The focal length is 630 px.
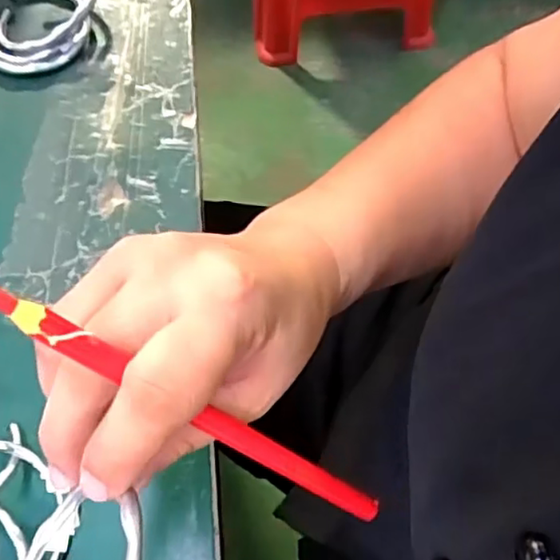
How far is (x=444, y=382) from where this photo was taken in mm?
214

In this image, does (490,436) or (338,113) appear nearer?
(490,436)

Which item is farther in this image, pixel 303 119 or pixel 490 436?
pixel 303 119

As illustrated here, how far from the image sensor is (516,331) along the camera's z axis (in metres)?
0.20

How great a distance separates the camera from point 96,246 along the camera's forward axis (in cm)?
34.2

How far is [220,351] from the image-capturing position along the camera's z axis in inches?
7.05

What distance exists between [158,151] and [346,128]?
0.94 m

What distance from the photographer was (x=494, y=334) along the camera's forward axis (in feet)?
0.67

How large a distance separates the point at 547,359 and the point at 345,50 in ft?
4.35

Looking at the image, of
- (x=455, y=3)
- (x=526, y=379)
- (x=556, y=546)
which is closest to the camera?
(x=556, y=546)

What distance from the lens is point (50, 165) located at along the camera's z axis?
1.201 feet

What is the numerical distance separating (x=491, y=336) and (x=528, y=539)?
68mm

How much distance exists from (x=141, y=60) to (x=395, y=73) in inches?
39.87

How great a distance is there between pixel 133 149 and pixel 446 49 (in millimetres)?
1176

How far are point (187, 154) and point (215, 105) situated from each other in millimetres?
978

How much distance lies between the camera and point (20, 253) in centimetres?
34.3

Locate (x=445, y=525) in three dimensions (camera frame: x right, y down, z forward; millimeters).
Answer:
(53, 79, 197)

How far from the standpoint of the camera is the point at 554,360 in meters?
0.18

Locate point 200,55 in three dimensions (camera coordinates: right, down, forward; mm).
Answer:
(-167, -477, 1384)

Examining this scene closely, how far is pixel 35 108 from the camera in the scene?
1.265 feet

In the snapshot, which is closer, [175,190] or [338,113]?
[175,190]

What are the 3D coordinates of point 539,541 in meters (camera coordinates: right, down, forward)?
(0.068, 0.069, 0.158)

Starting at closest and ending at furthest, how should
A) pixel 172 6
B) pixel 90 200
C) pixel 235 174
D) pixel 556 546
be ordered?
pixel 556 546 < pixel 90 200 < pixel 172 6 < pixel 235 174
